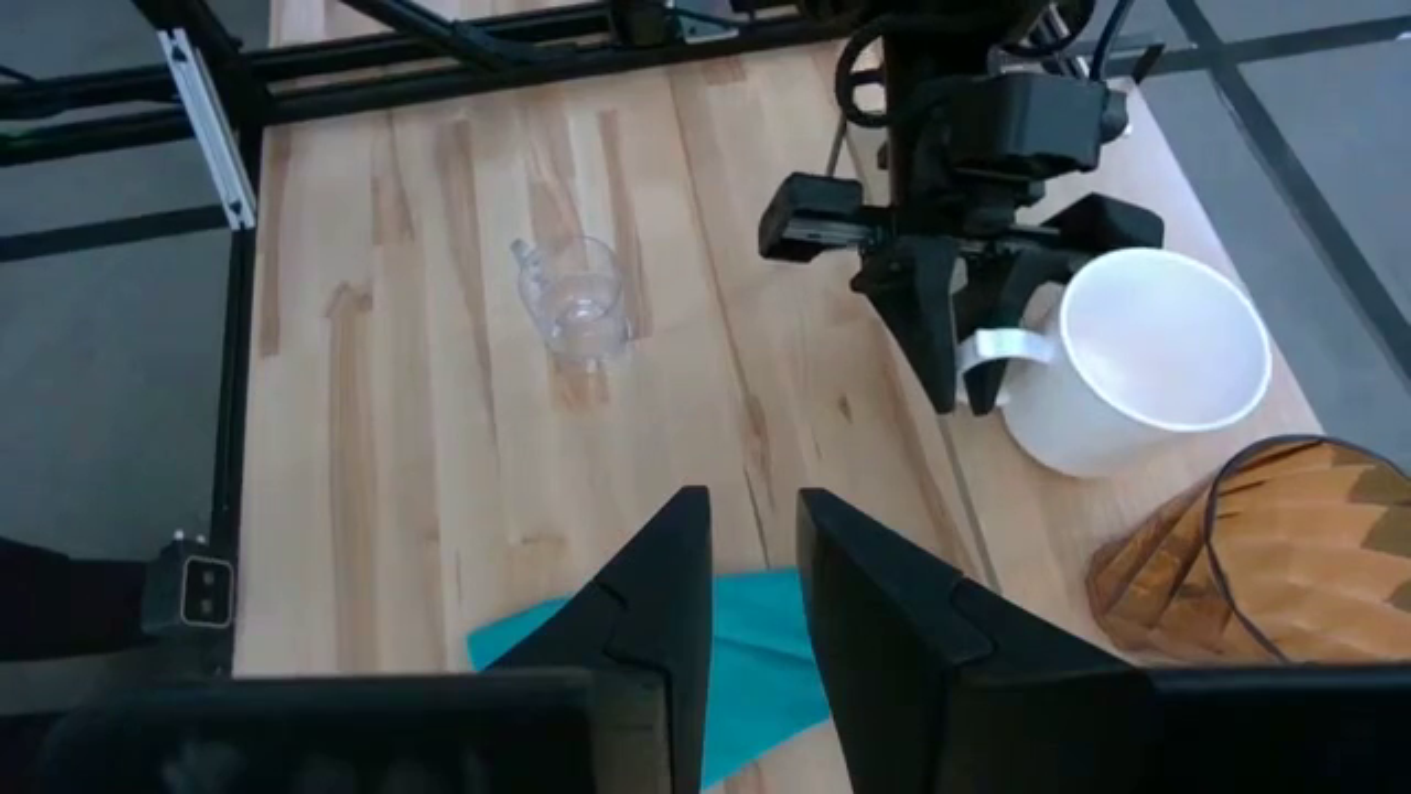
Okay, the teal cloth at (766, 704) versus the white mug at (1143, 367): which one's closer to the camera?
white mug

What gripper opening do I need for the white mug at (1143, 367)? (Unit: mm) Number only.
74

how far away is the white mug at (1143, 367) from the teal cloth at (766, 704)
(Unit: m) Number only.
0.293

